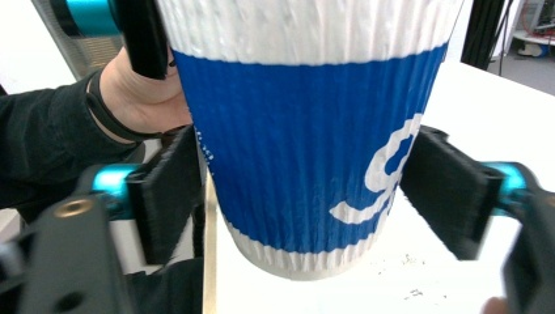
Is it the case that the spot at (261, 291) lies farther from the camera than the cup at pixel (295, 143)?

Yep.

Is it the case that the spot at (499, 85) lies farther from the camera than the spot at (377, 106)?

Yep.

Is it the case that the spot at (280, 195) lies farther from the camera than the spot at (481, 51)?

Nope.

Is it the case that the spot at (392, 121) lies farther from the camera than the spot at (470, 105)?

Nope.

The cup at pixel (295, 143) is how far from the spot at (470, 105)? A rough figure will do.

51 cm.

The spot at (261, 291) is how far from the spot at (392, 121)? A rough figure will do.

22 cm.

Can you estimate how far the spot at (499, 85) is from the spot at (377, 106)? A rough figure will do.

60 cm.

